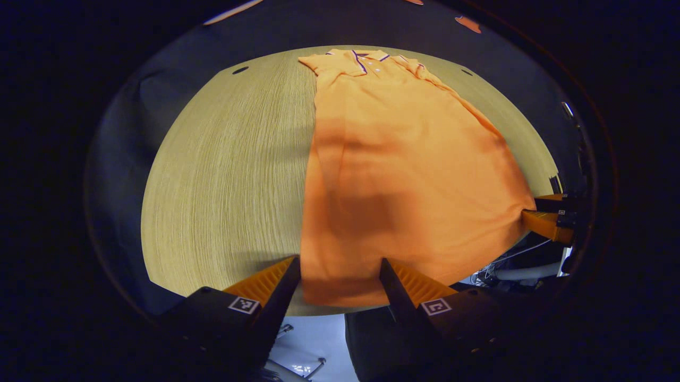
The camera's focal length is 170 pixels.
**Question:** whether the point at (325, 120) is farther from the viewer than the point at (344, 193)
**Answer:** Yes

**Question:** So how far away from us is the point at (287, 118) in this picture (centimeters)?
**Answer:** 20.4

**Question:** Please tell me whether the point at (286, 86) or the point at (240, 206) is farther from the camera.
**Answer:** point at (286, 86)

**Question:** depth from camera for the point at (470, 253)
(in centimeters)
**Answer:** 13.2

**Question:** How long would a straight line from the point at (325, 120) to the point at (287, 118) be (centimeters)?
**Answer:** 5.8

